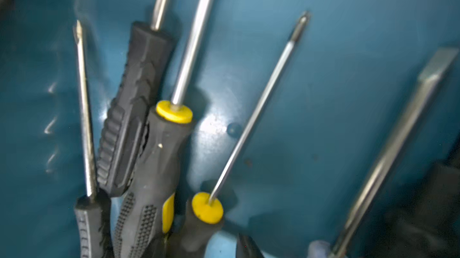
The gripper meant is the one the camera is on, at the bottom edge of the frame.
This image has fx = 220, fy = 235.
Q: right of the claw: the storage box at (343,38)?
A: Yes
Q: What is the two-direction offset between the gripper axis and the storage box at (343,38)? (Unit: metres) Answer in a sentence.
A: Go 0.045 metres right and 0.081 metres up.
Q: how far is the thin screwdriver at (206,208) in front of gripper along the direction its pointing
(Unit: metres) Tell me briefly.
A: About 0.006 metres along the axis.
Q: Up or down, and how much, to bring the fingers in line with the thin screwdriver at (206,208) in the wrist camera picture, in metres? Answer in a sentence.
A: The thin screwdriver at (206,208) is 0.017 metres up.
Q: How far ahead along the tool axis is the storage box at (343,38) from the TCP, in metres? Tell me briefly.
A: Looks like 0.010 metres.
